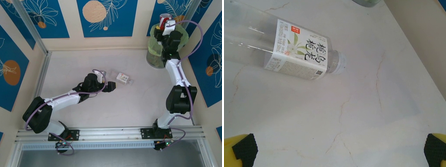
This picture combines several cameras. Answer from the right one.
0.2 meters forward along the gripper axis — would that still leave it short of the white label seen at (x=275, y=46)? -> no
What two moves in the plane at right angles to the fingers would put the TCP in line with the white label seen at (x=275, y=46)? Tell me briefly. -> About 0.079 meters to the left and 0.016 meters up.
